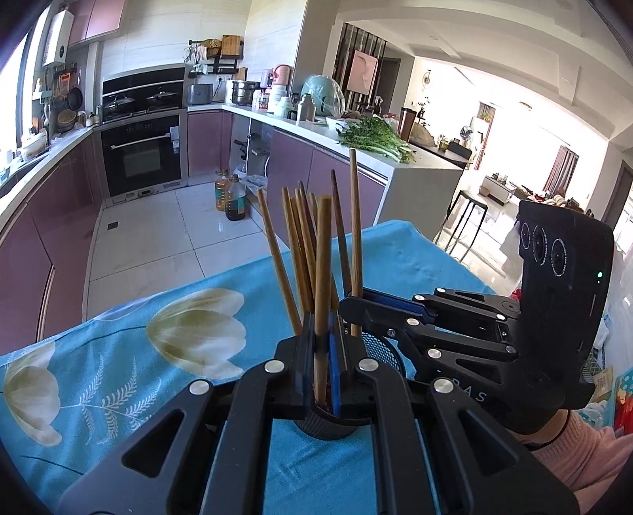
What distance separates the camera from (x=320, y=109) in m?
1.421

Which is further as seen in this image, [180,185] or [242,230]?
[180,185]

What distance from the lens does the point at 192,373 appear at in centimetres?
21.8

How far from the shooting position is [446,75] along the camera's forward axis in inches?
137.56

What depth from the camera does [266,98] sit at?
1.501 meters

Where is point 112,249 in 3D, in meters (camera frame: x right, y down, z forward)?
(-1.442, -0.047, 1.242)

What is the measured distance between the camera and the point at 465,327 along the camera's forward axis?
14.1 cm

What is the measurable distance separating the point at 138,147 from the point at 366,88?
126.91 inches

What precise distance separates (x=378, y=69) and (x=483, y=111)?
10.279ft

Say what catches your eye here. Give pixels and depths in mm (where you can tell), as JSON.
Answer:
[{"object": "turquoise cloth", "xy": [222, 285], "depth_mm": 305}, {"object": "pink sleeve", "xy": [586, 456]}]

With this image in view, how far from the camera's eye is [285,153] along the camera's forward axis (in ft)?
3.821

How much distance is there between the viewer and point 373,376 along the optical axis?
0.072m

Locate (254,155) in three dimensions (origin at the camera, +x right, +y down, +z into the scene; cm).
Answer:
(-45.1, -70.4, 157.5)

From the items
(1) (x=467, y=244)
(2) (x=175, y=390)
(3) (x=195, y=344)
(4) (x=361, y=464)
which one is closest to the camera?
(4) (x=361, y=464)

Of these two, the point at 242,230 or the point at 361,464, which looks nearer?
the point at 361,464

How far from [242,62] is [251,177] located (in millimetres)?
1597

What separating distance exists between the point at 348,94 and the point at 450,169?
2.921m

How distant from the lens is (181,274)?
1.245m
